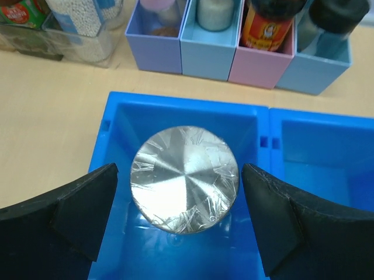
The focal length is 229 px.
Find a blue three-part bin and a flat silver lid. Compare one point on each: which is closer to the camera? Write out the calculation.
Blue three-part bin: at (119, 111), depth: about 21.4 cm
Flat silver lid: at (185, 179), depth: about 13.1 cm
Comparison: 13.1 < 21.4
Closer: flat silver lid
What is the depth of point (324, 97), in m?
0.347
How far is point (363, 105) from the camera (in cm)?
34.4
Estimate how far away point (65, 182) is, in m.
0.291
